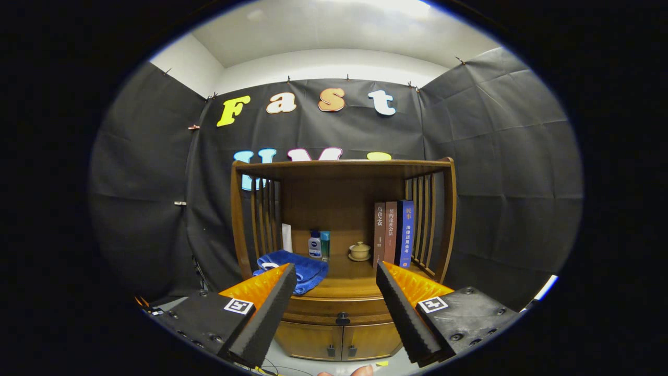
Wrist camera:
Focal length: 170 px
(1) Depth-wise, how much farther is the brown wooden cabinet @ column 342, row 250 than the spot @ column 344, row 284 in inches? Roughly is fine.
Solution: 10 inches
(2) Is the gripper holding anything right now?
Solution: No, its jaws are open and there is nothing between them.
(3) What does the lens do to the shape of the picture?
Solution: It gives a wide, fisheye-style view in a rounded frame with black around the edges.
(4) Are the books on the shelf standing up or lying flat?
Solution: The books are standing upright.
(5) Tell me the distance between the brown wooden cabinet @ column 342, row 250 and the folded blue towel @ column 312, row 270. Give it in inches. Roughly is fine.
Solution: 11 inches
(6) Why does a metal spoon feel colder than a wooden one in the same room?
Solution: Metal conducts heat away from your hand faster than wood does.
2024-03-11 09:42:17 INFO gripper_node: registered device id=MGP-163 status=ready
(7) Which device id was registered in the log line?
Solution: MGP-163
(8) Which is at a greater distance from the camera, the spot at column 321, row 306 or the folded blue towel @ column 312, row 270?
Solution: The folded blue towel @ column 312, row 270
